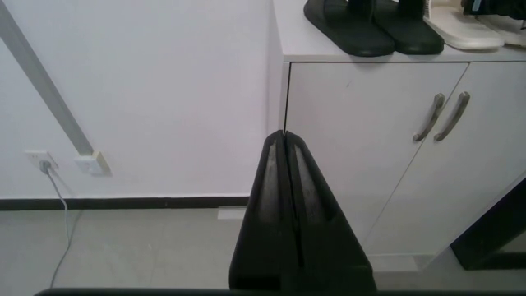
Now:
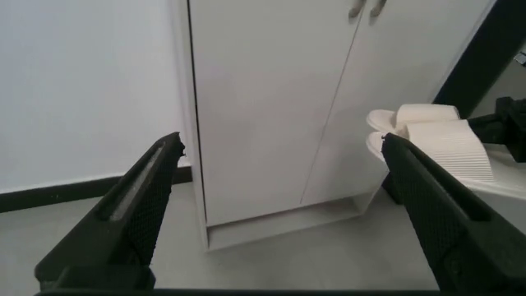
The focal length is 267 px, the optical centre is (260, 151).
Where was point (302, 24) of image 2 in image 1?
[371, 147]
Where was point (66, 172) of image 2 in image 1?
[176, 189]
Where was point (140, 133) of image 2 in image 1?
[231, 169]
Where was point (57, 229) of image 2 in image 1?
[165, 229]
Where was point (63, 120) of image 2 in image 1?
[181, 157]
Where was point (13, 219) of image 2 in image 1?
[139, 215]
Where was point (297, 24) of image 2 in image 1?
[367, 147]
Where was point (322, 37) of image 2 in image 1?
[387, 153]
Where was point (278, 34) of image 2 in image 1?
[350, 153]
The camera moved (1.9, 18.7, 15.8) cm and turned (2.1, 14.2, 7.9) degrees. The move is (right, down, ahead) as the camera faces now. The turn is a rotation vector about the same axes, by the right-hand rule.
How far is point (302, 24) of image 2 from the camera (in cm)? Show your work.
Same point in image 1: (371, 147)
Lens distortion: small
Corrected for the turn = (371, 147) rotated by (-2.1, -14.2, -7.9) degrees = (299, 147)
Shift in y = 147 - 24 = 123 px
Pixels from centre = 147 - 151 = -4 px
Depth = (focal length * move down - pixels from centre * move ahead) / shift = (267 * 18.7 - (-4) * 15.8) / 123 = (4992.9 - (-63.2)) / 123 = 5056.1 / 123 = 41.1 cm
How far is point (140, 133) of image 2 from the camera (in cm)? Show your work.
Same point in image 1: (231, 169)
Lens distortion: small
Corrected for the turn = (231, 169) rotated by (-2.1, -14.2, -7.9) degrees = (164, 189)
Shift in y = 189 - 133 = 56 px
Pixels from centre = 189 - 151 = 38 px
Depth = (focal length * move down - pixels from centre * move ahead) / shift = (267 * 18.7 - 38 * 15.8) / 56 = (4992.9 - 600.4) / 56 = 4392.5 / 56 = 78.4 cm
